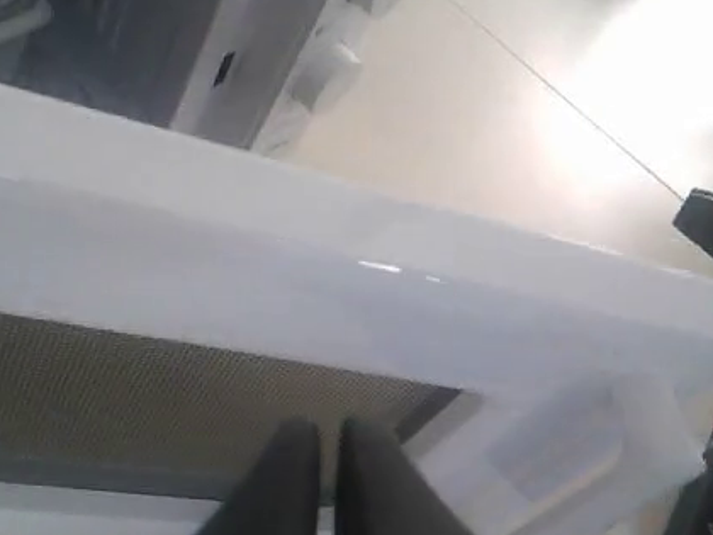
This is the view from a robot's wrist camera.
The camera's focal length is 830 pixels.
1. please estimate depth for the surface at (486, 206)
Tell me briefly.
About 0.698 m.
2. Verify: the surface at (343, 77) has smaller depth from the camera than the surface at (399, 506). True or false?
false
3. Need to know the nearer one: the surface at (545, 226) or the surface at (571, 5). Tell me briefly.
I'd say the surface at (545, 226).
